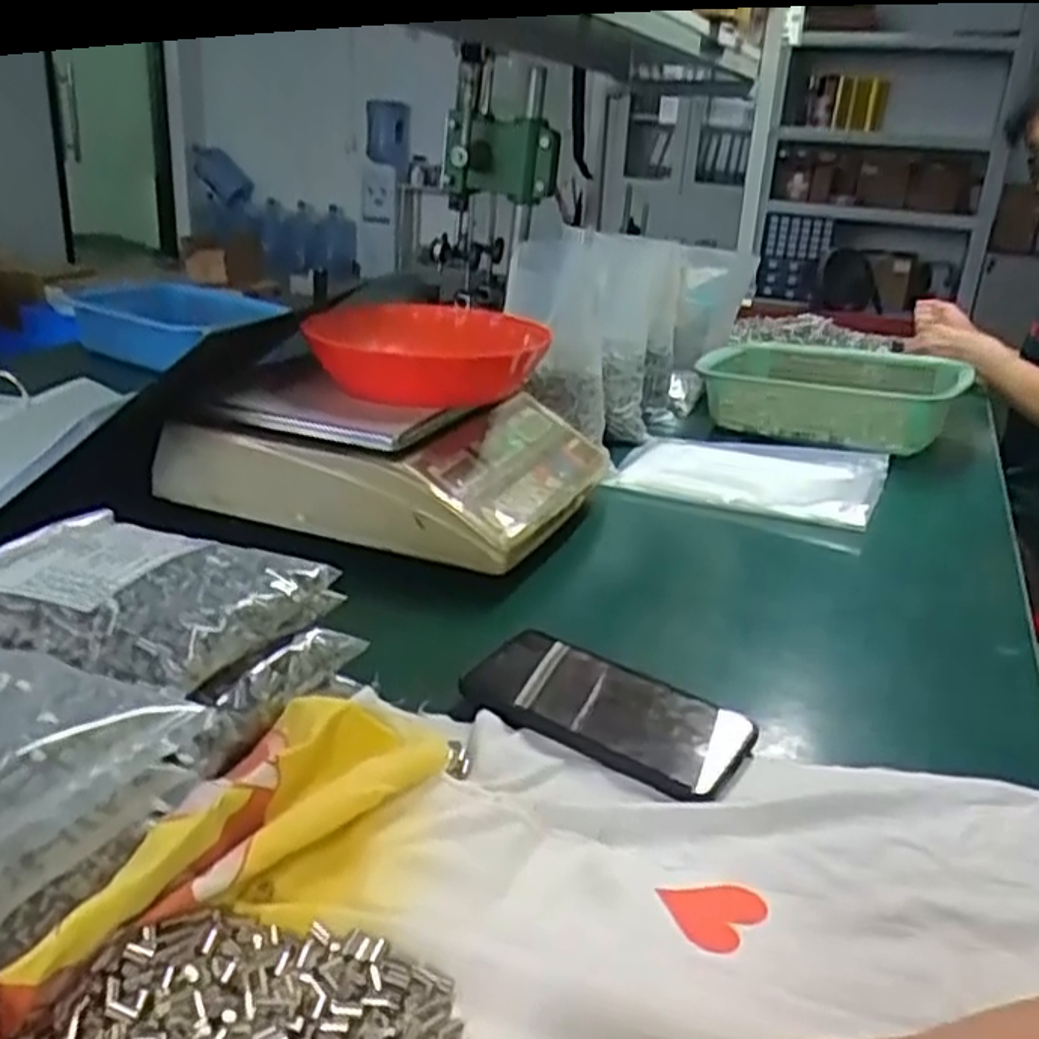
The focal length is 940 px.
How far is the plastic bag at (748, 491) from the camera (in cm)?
96.8
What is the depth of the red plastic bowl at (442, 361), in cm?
83.2
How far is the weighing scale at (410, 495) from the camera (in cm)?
86.0
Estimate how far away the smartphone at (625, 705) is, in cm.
54.9
